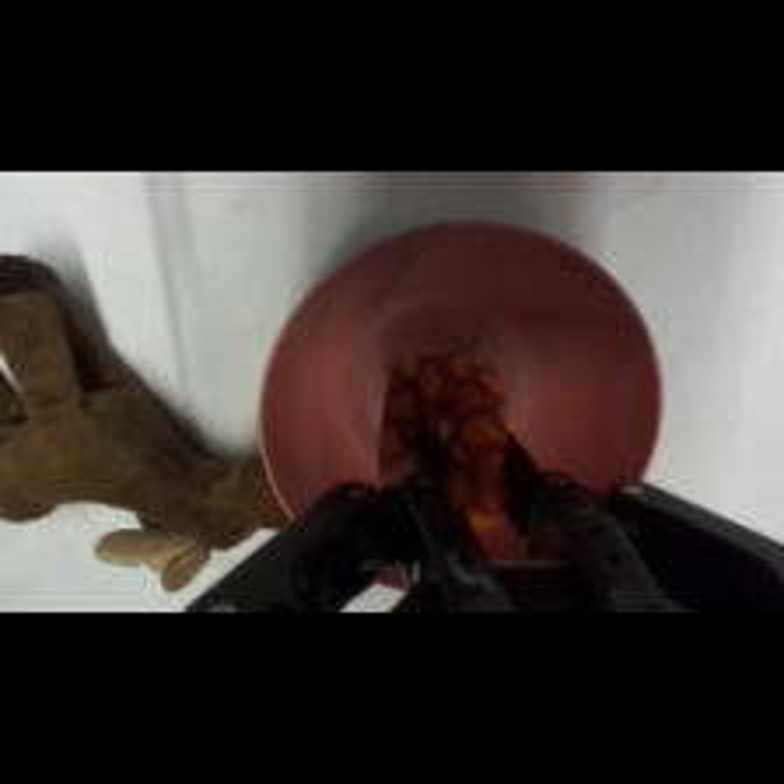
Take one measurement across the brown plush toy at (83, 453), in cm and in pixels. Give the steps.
Real size ≈ 9.5 cm
Endpoints: (25, 519), (145, 386)
Size in pixels = √((145 − 25)² + (519 − 386)²) = 179 px
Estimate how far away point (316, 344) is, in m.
0.20
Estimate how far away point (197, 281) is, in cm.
22.8
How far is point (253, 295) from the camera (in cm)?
23.0
